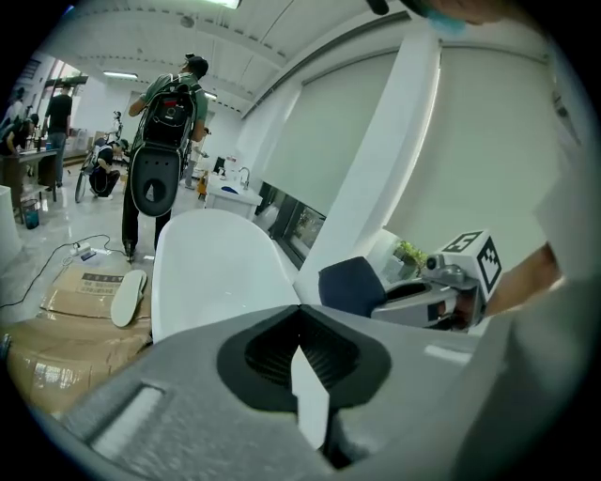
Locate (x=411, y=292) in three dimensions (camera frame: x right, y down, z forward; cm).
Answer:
(14.9, 7.2, 15.5)

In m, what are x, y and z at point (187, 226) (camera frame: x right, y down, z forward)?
(-0.575, -0.062, 0.605)

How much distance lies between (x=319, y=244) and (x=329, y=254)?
0.242 feet

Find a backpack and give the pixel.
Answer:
(169, 112)

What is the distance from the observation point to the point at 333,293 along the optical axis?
0.161 meters

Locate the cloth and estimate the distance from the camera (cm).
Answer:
(351, 284), 15.1 cm

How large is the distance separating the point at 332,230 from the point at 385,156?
40.3cm

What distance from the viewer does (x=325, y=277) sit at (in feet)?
0.569

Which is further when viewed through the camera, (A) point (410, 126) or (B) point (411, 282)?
(A) point (410, 126)

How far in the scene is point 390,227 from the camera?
1.959 feet

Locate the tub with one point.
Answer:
[210, 271]

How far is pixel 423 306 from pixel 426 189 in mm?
633

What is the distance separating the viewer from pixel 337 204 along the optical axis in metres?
0.652

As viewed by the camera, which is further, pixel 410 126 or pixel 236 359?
pixel 410 126

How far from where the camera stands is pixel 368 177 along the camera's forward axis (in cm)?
54.6

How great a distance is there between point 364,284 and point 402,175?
1.978 ft

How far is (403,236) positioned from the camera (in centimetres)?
55.1

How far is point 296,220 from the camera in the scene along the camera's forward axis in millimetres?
1452

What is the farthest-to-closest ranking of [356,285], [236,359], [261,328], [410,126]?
[410,126]
[356,285]
[261,328]
[236,359]

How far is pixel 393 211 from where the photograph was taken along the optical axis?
0.587m
